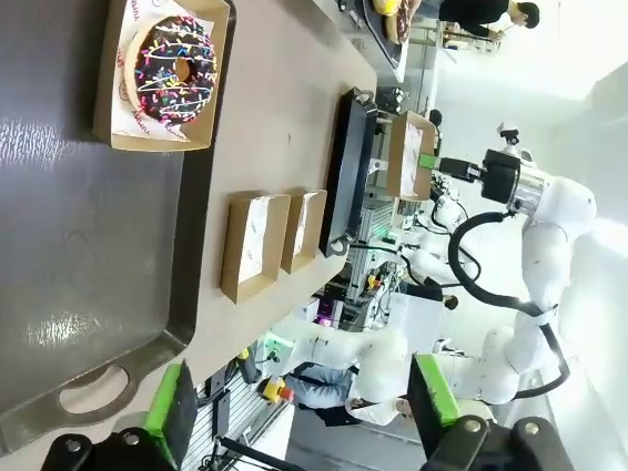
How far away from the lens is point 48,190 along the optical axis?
24.3 cm

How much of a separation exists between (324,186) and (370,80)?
0.378m

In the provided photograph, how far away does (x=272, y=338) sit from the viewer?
1097 millimetres

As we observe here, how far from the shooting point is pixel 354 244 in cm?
264.8

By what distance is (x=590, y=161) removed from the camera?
12.200 ft

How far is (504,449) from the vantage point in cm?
8.7

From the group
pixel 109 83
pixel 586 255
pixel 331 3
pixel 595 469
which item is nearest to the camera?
pixel 109 83

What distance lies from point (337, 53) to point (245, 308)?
0.526m

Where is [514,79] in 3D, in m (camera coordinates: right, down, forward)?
(2.396, -1.853, 4.125)

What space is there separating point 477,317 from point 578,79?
10.037 feet

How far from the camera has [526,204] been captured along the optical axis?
0.626 metres

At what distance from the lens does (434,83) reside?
4.090 m

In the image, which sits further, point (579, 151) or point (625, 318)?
point (579, 151)

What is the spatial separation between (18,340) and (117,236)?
0.127m

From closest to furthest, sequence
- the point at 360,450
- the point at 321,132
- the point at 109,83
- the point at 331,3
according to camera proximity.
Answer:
the point at 109,83 < the point at 331,3 < the point at 321,132 < the point at 360,450

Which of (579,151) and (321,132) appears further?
(579,151)

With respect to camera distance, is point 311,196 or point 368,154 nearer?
point 311,196

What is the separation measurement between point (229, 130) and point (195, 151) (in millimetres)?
87

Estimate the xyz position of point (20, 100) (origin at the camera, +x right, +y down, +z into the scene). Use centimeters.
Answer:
(-19.1, -9.0, 20.3)

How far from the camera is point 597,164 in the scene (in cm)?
355.1

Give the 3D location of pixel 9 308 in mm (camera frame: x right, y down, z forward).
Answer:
(-218, 53, 226)

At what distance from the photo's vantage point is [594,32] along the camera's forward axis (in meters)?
3.466

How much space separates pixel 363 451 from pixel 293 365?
3347mm
